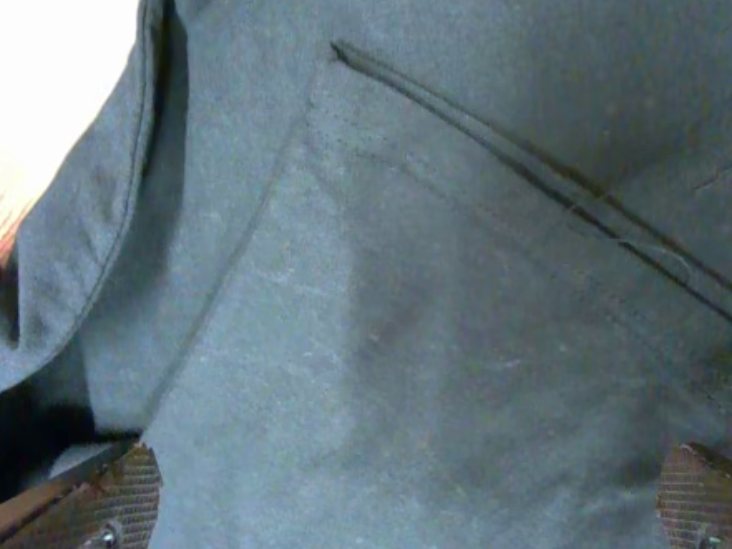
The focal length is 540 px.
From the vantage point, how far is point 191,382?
0.22m

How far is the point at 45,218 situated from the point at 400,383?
126mm

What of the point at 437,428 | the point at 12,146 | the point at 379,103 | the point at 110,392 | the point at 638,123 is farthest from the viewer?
the point at 110,392

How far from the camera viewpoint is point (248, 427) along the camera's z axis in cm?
21.7

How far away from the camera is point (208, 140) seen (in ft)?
0.60

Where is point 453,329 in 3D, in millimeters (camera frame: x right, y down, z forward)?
(28, 17, 170)

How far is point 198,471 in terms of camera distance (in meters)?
0.24

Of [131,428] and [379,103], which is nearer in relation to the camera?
[379,103]

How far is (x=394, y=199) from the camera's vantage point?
164mm

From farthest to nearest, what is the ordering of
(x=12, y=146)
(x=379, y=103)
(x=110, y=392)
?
(x=110, y=392) → (x=12, y=146) → (x=379, y=103)

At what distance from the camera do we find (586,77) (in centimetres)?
13.4

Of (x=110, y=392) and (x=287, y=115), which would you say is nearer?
(x=287, y=115)

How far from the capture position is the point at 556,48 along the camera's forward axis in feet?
0.44

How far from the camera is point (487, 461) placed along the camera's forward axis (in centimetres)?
18.0

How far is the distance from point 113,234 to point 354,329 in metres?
0.08

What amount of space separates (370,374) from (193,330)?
0.241 ft

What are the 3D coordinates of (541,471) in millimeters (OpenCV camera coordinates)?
(58, 65, 173)

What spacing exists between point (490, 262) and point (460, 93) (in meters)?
0.05

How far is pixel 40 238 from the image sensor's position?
0.17 m

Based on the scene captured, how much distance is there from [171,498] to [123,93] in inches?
6.82

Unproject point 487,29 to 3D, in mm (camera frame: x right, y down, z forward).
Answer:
(32, -65, 140)

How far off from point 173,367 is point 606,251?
169mm
